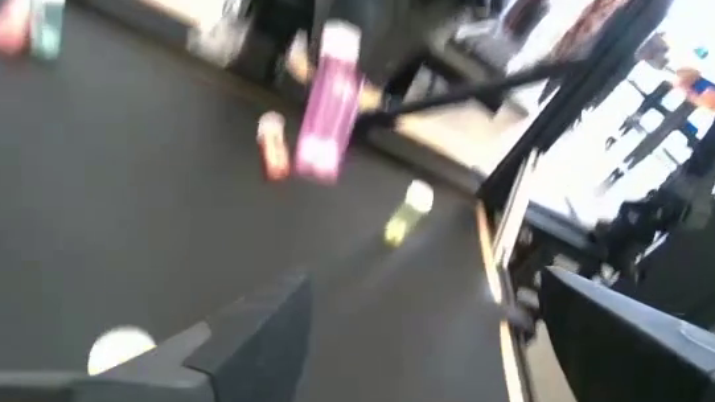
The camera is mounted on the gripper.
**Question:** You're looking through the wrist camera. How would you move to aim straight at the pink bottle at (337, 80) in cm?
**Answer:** Left: 3.2 cm; up: 4.7 cm

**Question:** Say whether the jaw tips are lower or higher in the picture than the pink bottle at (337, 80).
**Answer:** Lower

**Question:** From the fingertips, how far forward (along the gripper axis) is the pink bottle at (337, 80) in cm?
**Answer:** About 11.4 cm

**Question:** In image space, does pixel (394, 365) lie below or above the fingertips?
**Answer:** Below

